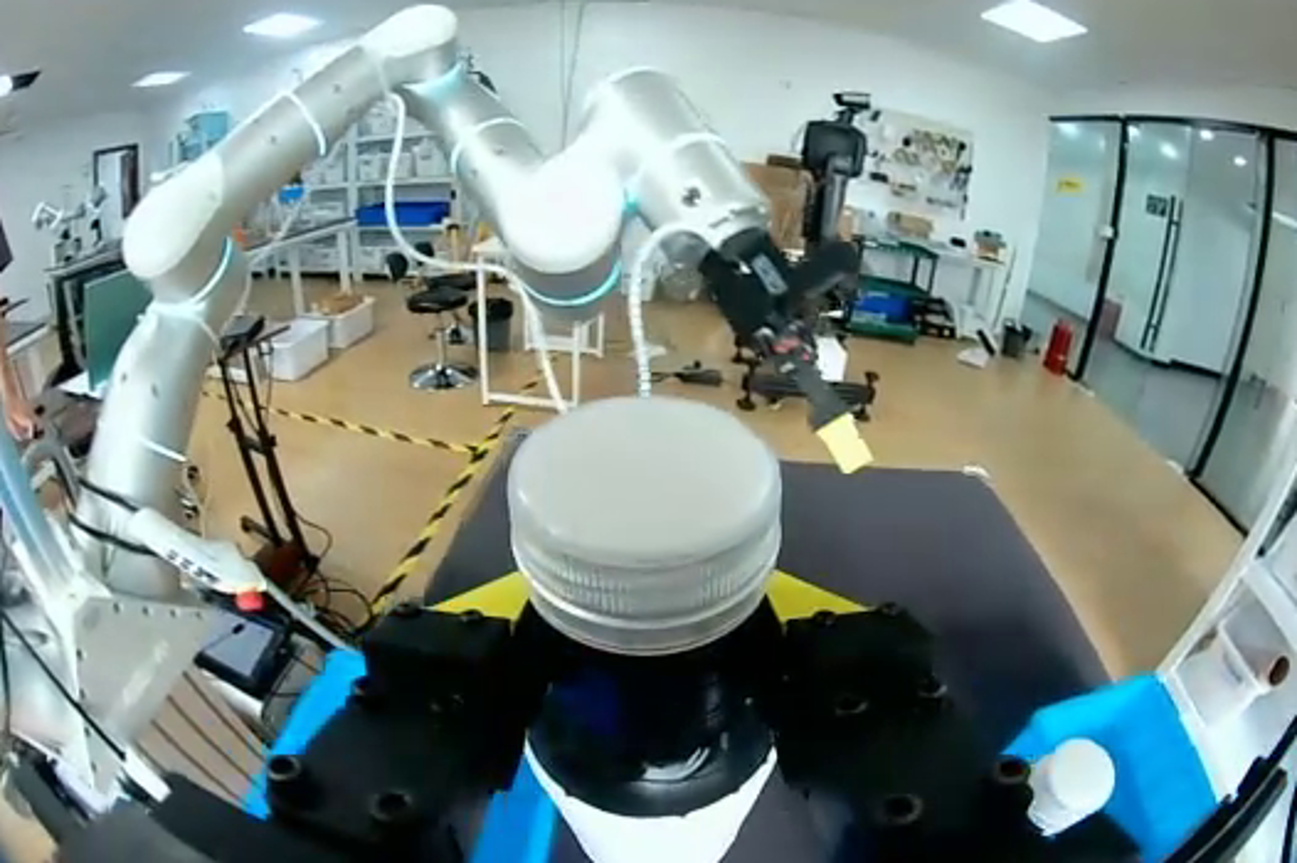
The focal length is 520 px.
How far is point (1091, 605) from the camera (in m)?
1.32
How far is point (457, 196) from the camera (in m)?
3.81
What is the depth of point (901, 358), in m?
3.47
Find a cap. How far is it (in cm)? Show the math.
Pixel: (642, 499)
Edge pixels: (511, 526), (777, 526)
Apparent size = 777 - 511 = 266 px
Real size ≈ 4.0 cm
Depth = focal length * real size / apparent size = 520 * 4.0 / 266 = 7.8 cm
